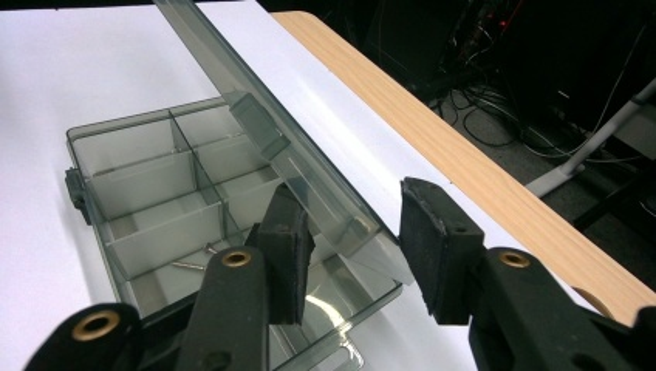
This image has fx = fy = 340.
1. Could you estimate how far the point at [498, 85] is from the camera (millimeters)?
1732
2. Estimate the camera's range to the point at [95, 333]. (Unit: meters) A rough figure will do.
0.05
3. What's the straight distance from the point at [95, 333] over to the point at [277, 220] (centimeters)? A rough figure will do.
4
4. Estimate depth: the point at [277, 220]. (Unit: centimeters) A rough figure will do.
8
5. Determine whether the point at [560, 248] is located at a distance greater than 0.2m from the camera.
yes
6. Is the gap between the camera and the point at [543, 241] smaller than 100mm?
no
